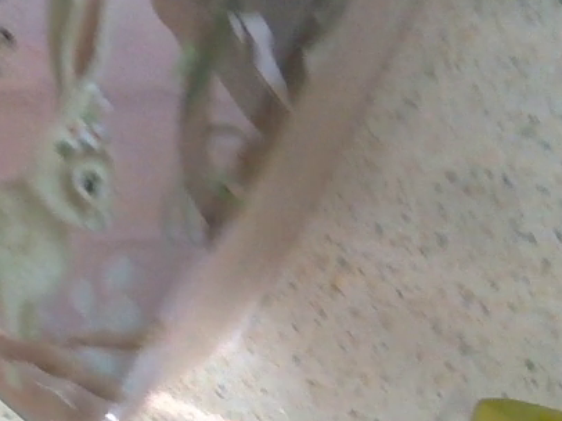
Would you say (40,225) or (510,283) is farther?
(510,283)

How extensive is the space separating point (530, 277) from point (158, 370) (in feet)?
0.368

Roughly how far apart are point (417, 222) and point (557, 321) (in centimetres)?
4.8

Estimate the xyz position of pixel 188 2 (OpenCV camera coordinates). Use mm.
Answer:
(-18, -40, 104)

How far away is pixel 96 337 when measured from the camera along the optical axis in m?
0.110

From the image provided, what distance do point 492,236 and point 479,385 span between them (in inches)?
1.79

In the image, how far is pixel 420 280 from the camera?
17.4 cm

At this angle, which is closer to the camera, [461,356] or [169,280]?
[169,280]

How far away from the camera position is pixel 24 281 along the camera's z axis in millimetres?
116

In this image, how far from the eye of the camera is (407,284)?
176 millimetres

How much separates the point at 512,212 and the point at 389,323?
0.050 m

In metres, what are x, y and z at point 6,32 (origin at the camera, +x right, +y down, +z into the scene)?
(-0.063, -0.041, 0.118)

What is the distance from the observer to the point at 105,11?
11.0cm

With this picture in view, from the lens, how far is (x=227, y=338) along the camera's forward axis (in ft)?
0.635

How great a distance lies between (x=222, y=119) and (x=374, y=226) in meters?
0.090

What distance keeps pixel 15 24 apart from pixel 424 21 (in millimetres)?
119

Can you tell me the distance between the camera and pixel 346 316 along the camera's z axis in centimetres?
18.1

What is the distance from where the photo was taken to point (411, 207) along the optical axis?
175 mm

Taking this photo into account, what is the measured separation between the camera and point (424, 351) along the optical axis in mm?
174

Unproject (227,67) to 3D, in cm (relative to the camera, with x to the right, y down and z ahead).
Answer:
(-1.0, -2.7, 10.1)

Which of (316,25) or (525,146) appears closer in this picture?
(316,25)
